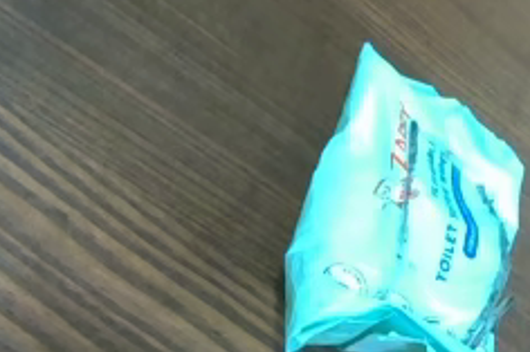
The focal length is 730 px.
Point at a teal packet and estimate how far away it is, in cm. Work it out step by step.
Location: (396, 261)
Endpoints: (304, 209), (506, 276)
Size in pixels = sqrt((506 - 304)^2 + (276 - 209)^2) = 213 px
Actual size: about 6.6 cm
Depth = focal length * actual size / size in pixels = 730 * 6.6 / 213 = 22.6 cm
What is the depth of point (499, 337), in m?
0.264
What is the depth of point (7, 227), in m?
0.189
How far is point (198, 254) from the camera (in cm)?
21.5
